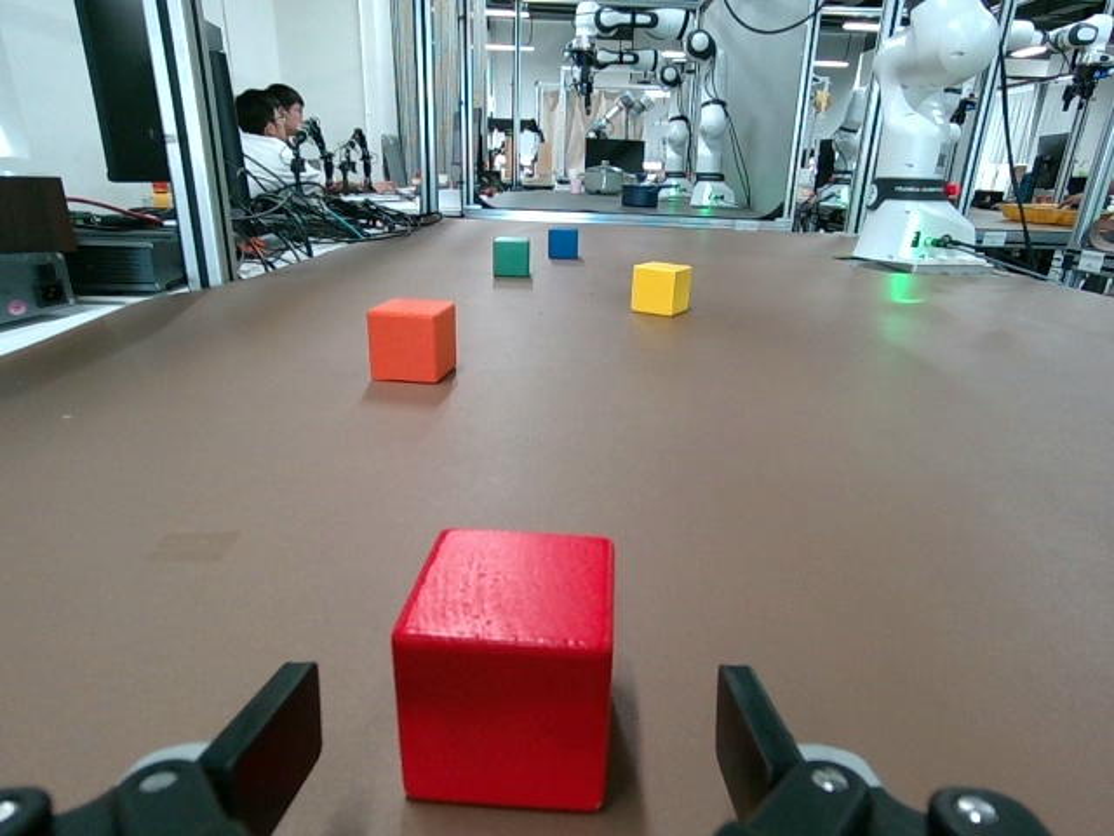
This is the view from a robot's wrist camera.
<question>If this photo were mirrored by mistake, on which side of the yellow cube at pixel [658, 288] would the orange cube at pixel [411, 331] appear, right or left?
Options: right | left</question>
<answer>right</answer>
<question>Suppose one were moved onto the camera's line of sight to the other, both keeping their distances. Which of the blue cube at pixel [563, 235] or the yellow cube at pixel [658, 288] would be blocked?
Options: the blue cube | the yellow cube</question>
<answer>the blue cube</answer>
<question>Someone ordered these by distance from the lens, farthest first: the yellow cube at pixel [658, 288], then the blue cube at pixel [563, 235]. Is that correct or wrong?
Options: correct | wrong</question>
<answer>wrong</answer>
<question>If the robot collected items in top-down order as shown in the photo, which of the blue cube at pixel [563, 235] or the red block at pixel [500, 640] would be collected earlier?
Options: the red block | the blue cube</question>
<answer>the blue cube</answer>
